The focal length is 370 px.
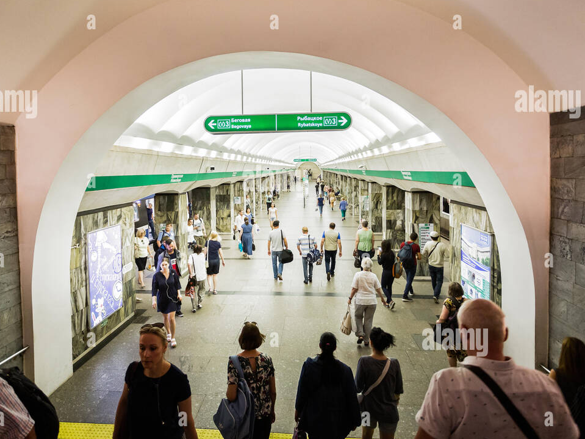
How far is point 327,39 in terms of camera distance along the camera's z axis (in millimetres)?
3904

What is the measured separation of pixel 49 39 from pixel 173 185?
6.71 metres

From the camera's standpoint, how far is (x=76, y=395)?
4580 millimetres

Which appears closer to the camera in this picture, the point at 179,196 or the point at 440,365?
the point at 440,365

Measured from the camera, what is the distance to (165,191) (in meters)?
10.4

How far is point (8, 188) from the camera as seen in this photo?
3.93 metres

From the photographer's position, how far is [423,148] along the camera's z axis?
7241 millimetres

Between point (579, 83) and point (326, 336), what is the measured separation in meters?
3.03

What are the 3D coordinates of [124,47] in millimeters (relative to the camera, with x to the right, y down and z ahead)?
(-1822, -1862, 3908)

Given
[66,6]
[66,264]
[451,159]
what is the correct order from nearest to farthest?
[66,6] → [66,264] → [451,159]

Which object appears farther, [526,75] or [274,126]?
[274,126]

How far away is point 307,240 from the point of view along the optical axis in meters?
9.36

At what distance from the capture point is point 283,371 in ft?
16.3

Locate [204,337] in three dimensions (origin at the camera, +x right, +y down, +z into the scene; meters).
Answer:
(-1.47, 1.96, 6.16)

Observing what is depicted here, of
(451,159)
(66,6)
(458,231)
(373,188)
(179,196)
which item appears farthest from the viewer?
(373,188)

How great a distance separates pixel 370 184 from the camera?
1812cm

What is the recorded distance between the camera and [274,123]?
7021 millimetres

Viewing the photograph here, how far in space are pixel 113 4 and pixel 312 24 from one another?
2.00 metres

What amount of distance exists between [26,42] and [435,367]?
604 cm

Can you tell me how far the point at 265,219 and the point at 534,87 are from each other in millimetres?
20727

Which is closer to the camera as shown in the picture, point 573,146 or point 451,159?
point 573,146

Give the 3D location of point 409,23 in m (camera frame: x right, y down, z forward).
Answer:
(1.18, -2.00, 3.81)

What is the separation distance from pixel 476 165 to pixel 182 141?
6.83 m
